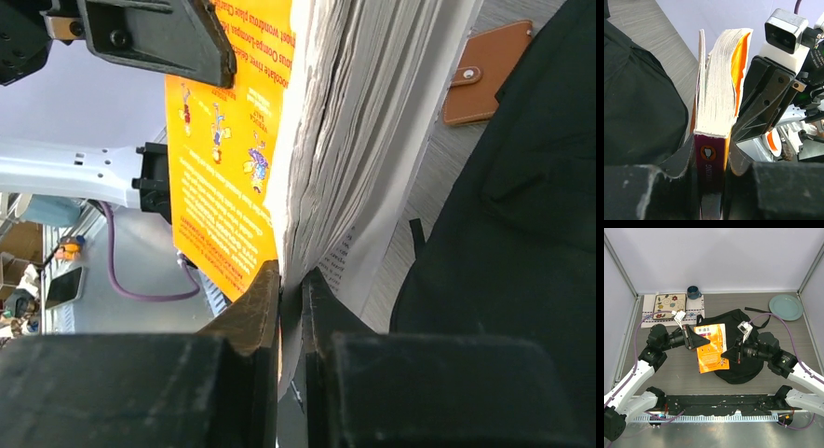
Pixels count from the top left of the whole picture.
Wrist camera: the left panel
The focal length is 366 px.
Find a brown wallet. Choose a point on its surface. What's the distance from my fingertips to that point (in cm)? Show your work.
Where the fingertips would meet: pixel (292, 268), depth ≈ 14.9 cm
Brown wallet: pixel (484, 84), depth ≈ 36.1 cm
Ahead = object depth - fingertip depth = 36.1 - 14.9 = 21.2 cm
Right of the fingertips ≈ 18.8 cm
Down from the fingertips ≈ -15.7 cm
Total distance = sqrt(ahead^2 + right^2 + down^2) = sqrt(21.2^2 + 18.8^2 + (-15.7)^2) = 32.4 cm
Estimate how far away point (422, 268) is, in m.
0.31
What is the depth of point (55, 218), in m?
0.83
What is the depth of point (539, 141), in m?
0.27
